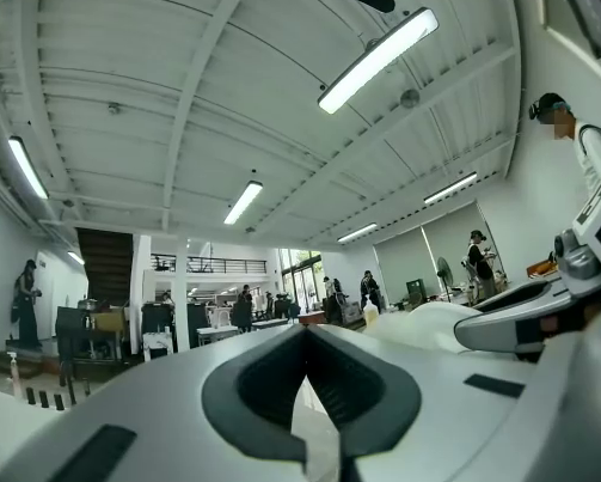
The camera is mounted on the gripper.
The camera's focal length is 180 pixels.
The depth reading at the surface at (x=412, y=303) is 14.4 feet.
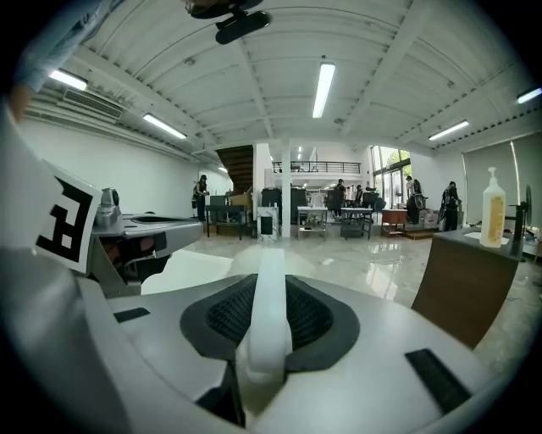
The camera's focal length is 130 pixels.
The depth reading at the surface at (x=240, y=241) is 9.8 feet.
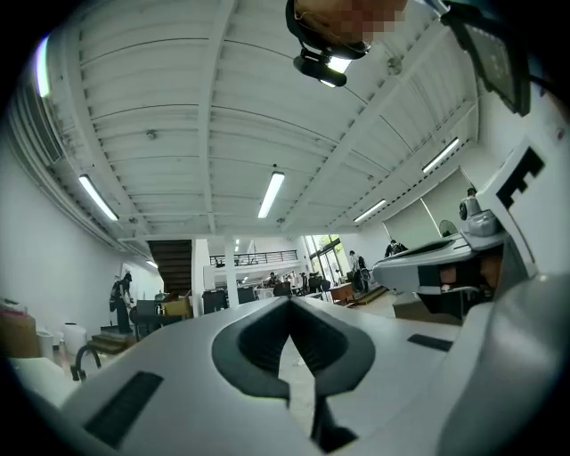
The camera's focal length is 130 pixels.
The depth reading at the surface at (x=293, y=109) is 4.3 feet.
